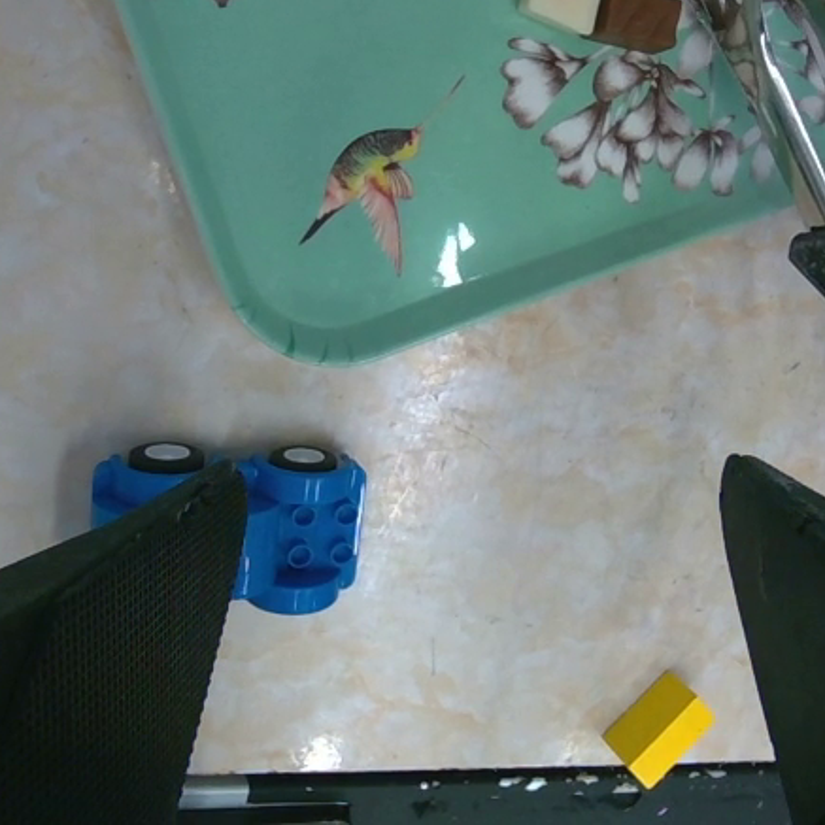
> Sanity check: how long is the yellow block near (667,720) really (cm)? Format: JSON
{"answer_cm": 4.9}
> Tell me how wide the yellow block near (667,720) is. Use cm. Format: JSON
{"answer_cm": 3.4}
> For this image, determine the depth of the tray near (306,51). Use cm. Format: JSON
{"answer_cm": 27.5}
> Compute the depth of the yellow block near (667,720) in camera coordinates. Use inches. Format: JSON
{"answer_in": 16.2}
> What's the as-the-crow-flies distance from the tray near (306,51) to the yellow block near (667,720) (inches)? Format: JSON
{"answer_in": 13.8}
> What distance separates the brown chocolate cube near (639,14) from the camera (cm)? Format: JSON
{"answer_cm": 30.6}
